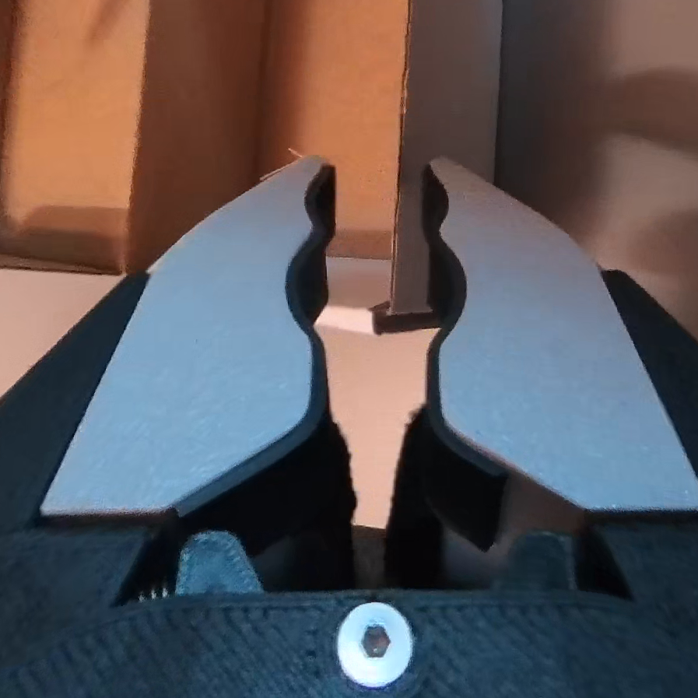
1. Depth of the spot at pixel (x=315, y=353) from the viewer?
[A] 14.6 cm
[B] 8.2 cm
B
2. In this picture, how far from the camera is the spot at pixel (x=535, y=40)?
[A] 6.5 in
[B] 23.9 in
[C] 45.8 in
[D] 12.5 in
A
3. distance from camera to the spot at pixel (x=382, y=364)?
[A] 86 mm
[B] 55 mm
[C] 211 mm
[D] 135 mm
C
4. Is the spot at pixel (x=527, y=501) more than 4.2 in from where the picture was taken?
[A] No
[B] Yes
A
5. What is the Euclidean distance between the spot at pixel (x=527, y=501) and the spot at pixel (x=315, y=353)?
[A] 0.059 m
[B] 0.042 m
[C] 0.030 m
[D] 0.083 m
C
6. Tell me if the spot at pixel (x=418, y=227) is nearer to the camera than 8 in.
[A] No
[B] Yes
B
